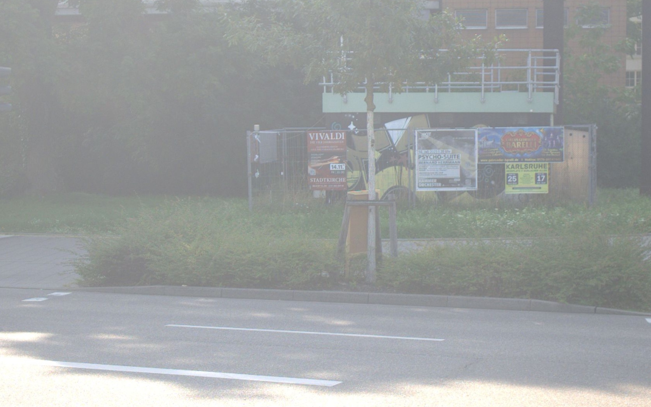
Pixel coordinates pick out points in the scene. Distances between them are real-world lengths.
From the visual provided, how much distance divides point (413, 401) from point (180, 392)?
5.54ft

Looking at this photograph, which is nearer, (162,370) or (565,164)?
(162,370)

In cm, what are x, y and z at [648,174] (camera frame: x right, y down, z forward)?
(883, -78, 3656)

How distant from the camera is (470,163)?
26227 mm

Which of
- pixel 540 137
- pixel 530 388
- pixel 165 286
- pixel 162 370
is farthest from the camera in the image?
pixel 540 137

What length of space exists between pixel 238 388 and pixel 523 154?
1720cm

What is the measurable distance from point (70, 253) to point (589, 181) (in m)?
10.9

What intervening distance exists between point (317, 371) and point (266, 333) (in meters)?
2.71

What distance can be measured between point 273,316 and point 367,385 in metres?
5.09

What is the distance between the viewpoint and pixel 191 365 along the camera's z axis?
11.0 meters

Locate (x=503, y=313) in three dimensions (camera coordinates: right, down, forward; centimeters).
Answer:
(206, 126, 1545)

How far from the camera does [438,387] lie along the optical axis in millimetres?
10025

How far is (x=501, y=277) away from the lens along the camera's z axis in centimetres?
1626

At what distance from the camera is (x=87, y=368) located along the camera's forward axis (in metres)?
10.7

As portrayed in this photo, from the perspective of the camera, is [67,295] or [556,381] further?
[67,295]

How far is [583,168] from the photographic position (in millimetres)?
27302

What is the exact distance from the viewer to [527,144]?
26.2 m

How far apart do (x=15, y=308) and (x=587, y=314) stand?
21.7 feet

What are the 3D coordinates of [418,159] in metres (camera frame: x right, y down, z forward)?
(1.92, -0.89, 27.49)

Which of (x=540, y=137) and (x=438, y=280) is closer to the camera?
(x=438, y=280)

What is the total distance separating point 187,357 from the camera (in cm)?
1152

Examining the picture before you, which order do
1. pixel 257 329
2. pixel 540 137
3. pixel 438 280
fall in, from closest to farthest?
pixel 257 329 → pixel 438 280 → pixel 540 137

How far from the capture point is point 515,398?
954 centimetres
